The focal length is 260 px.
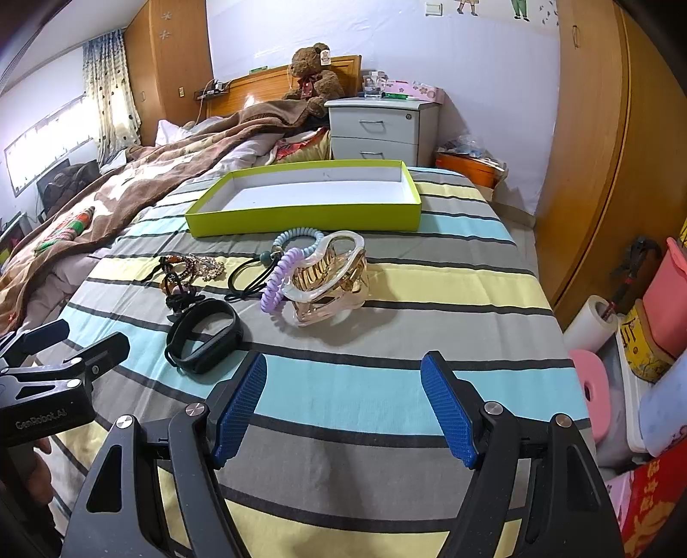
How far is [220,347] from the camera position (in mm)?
167

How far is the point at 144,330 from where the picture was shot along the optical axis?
194mm

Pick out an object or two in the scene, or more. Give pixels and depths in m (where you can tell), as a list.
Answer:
- black wristband (204, 337)
- green tray (301, 215): 0.267 m

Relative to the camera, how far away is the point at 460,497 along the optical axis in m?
0.098

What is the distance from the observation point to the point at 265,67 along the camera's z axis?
132.8cm

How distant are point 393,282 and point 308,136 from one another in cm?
107.7

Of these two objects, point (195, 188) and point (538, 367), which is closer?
point (538, 367)

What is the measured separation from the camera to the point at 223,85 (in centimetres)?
148.3

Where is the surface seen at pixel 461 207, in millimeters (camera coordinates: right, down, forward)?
(159, -106, 314)

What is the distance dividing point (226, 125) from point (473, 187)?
4.400 ft

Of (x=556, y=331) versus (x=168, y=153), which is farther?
(x=168, y=153)

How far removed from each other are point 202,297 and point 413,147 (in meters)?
0.978

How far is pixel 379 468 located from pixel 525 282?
0.683ft

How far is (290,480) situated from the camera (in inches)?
4.48

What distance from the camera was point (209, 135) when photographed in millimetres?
1103

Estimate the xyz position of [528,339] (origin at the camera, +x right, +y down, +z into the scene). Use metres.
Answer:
(0.146, 0.040, 0.166)

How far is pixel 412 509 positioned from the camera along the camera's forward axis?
0.320ft

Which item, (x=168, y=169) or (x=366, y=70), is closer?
(x=168, y=169)
